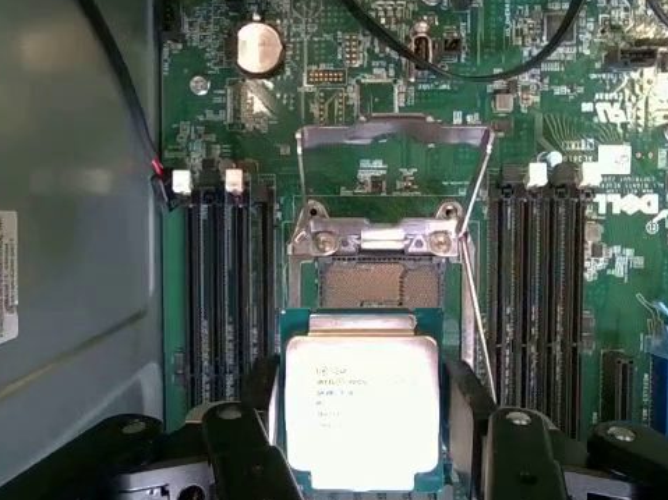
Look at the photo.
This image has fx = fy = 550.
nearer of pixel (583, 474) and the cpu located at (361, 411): pixel (583, 474)
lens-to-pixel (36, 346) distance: 13.8 cm
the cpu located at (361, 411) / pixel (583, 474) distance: 5.6 cm
